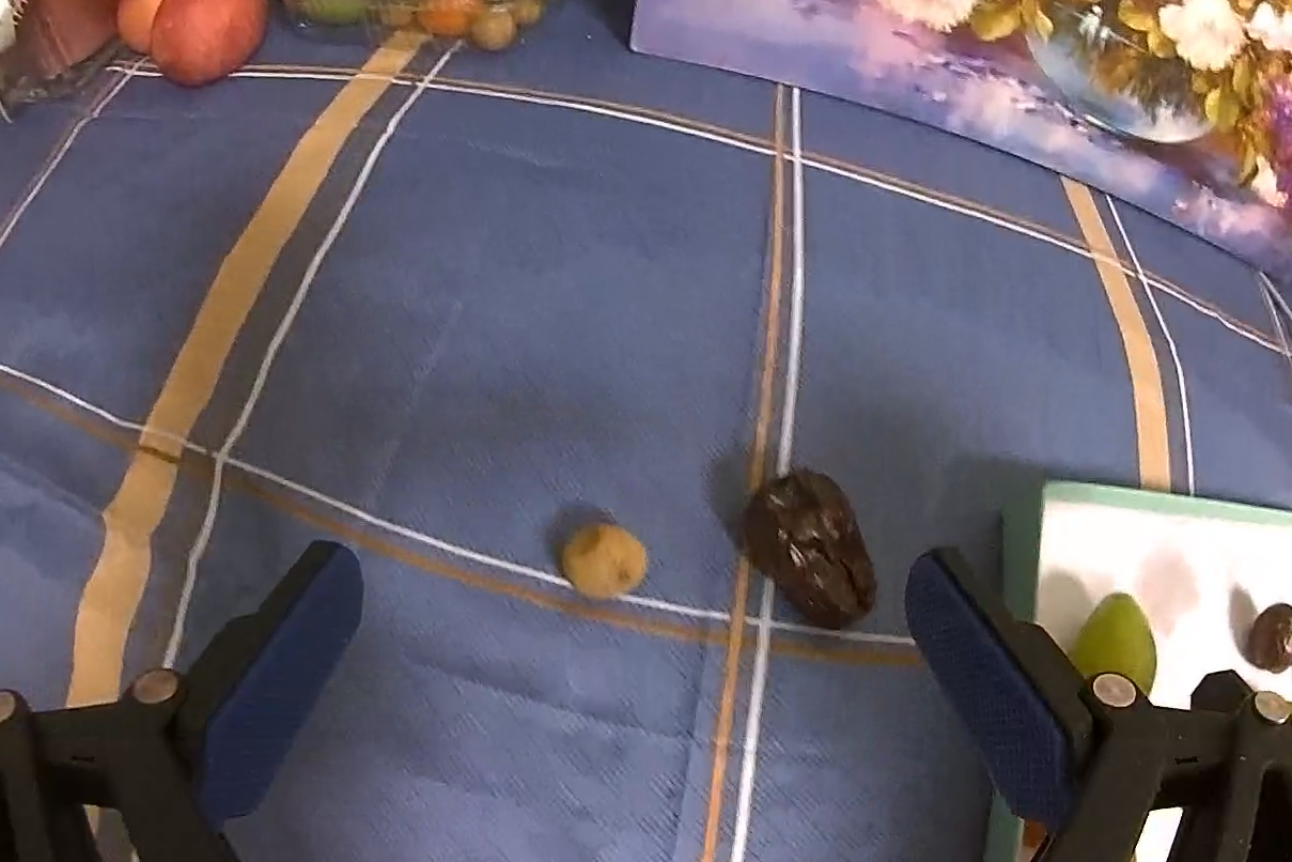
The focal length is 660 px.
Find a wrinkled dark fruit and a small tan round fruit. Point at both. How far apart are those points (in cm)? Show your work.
Wrinkled dark fruit: pixel (811, 551), depth ~ 19.6 cm
Small tan round fruit: pixel (605, 559), depth ~ 19.7 cm
Offset in the image plane ~ 6.5 cm
Depth offset = 19.7 - 19.6 = 0.1 cm
Total distance = sqrt(offset in the image plane**2 + depth offset**2) = sqrt(6.5**2 + 0.1**2) = 6.5 cm
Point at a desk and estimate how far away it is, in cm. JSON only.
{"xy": [458, 287], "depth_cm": 26.0}
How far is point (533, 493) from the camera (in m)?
0.222
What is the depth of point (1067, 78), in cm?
31.3
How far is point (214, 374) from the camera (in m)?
0.227
